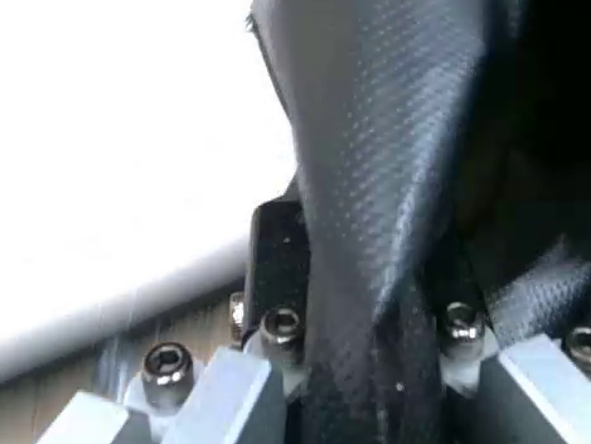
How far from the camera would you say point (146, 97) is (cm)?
44.1 cm
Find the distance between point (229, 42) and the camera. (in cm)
44.8 cm
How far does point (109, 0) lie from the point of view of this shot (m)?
0.397 m
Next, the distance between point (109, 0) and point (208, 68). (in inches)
3.3 in
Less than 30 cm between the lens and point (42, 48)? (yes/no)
no
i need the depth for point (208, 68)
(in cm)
45.2 cm
